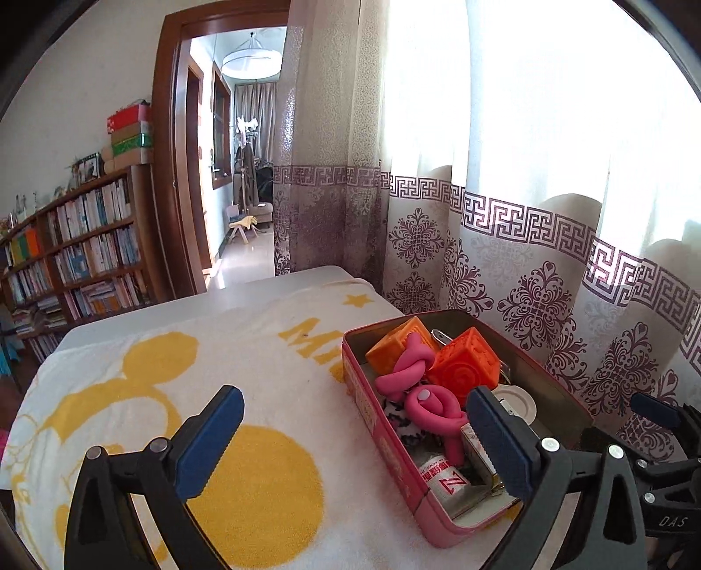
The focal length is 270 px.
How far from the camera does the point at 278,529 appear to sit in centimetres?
15.5

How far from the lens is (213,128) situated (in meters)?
2.317

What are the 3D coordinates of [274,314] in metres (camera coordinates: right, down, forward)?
(-0.139, 0.010, 0.455)

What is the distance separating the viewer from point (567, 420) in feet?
0.634

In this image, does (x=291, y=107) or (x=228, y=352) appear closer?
(x=228, y=352)

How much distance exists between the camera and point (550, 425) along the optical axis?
216 mm

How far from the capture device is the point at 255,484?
0.631 feet

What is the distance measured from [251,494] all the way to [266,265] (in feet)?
8.666

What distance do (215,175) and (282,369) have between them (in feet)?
10.447

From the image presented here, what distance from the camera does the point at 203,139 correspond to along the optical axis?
1.967 meters

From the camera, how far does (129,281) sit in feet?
3.587

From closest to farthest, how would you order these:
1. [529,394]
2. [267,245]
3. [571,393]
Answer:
1. [571,393]
2. [529,394]
3. [267,245]

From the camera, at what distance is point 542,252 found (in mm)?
300

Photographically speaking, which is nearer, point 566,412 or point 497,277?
point 566,412

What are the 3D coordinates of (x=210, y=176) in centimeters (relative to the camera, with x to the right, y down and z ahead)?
(-158.4, -146.4, 240.2)

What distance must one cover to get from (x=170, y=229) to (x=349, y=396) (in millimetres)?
1465

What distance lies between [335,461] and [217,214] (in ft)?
10.852

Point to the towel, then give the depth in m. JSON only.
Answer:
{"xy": [272, 482], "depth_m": 0.196}
